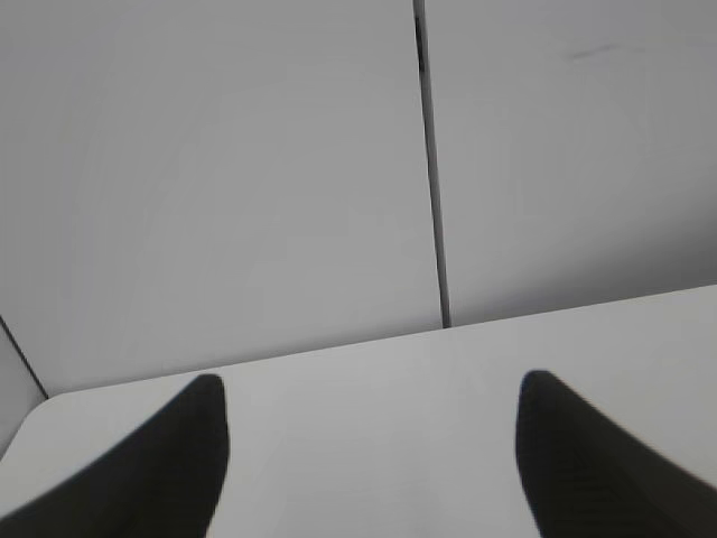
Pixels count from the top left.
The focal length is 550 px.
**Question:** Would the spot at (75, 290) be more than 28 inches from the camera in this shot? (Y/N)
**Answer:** N

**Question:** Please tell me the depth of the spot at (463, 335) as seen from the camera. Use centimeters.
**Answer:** Roughly 49.0 centimeters

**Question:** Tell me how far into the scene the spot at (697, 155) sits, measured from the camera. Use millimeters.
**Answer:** Roughly 490 millimeters

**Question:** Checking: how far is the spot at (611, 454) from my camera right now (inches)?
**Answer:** Roughly 3.3 inches

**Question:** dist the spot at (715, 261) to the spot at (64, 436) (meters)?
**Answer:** Roughly 0.624 meters

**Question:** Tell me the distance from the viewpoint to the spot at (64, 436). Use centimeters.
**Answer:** Roughly 46.9 centimeters

